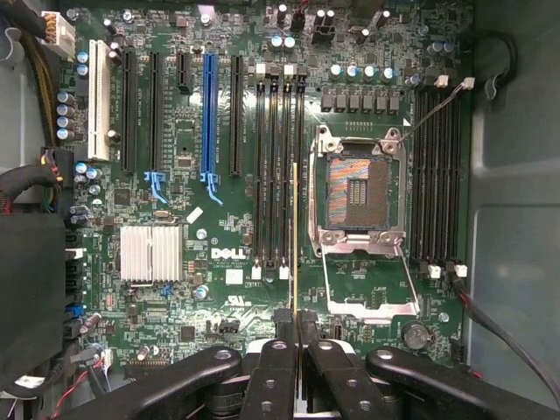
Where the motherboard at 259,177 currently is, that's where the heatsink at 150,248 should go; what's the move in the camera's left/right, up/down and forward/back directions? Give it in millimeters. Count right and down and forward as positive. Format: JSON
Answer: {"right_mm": 83, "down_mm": -55, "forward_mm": 4}
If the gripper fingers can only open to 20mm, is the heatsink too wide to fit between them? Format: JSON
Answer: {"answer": true}
